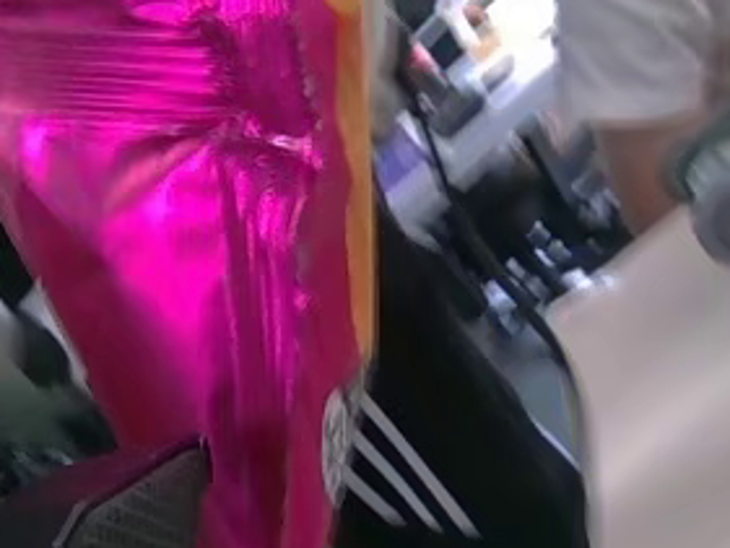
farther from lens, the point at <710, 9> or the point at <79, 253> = The point at <710, 9>
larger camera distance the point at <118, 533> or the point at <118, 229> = The point at <118, 229>
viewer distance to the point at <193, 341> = 4.3 inches
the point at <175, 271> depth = 4.2 inches
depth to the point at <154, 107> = 4.2 inches
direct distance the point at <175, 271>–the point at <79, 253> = 0.5 inches
